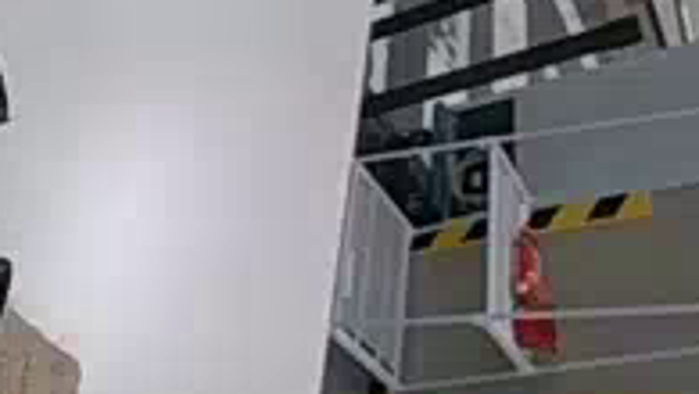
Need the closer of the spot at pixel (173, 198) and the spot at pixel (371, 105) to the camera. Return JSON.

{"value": "spot at pixel (173, 198)"}

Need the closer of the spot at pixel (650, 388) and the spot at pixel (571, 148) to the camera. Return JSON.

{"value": "spot at pixel (650, 388)"}

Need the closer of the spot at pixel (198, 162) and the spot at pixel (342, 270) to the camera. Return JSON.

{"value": "spot at pixel (198, 162)"}

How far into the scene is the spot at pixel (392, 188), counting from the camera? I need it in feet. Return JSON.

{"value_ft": 8.2}

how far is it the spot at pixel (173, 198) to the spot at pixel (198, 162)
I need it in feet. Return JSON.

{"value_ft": 0.1}

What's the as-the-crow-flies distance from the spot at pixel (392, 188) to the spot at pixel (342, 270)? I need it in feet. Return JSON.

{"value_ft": 1.6}

